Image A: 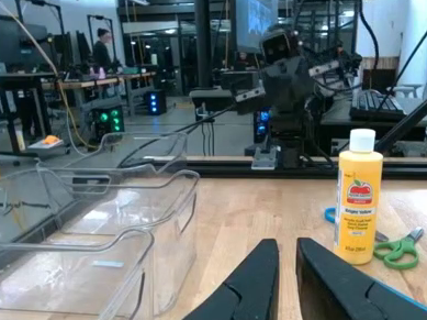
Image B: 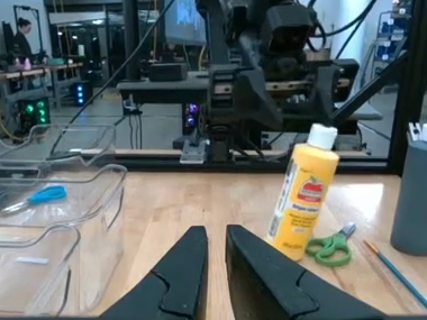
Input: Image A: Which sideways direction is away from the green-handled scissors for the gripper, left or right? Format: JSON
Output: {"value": "left"}
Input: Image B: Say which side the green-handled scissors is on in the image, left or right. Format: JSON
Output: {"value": "right"}
